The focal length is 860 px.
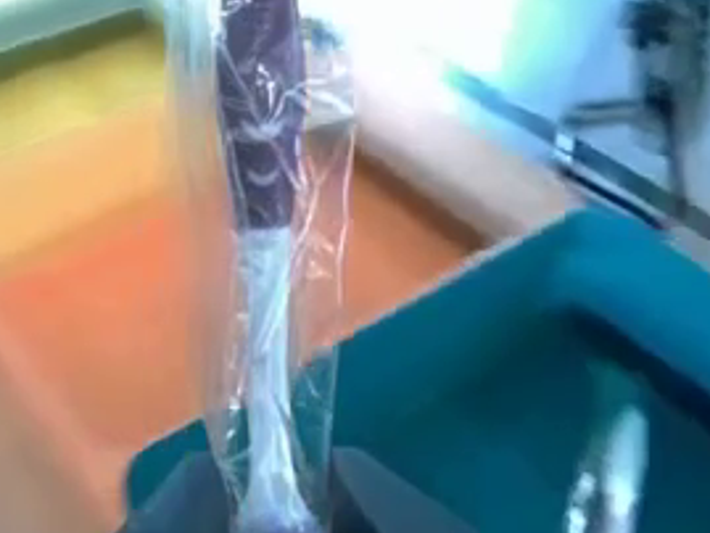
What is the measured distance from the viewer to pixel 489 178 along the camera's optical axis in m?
0.460

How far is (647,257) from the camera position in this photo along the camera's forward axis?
1.291 ft

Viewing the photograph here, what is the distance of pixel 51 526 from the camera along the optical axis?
0.322m

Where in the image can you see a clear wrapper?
(257, 154)

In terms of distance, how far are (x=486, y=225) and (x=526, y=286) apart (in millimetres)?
67

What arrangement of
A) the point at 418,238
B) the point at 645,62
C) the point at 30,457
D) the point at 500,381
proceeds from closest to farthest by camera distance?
1. the point at 30,457
2. the point at 500,381
3. the point at 418,238
4. the point at 645,62

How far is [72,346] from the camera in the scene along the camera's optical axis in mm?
394

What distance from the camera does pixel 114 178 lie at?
44.6 cm

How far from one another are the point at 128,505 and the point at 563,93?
2097mm

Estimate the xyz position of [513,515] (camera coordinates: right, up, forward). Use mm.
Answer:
(62, -101, 353)

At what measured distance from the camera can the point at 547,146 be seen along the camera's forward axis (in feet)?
6.764

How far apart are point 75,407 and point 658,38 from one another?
5.426ft

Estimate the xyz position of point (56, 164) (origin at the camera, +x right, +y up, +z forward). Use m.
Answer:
(-0.149, 0.051, 0.413)

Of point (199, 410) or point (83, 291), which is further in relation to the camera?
point (83, 291)

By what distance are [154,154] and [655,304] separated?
25.6cm

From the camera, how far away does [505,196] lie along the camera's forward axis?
0.453 m

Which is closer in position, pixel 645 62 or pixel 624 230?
pixel 624 230

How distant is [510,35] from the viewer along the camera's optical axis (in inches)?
95.87
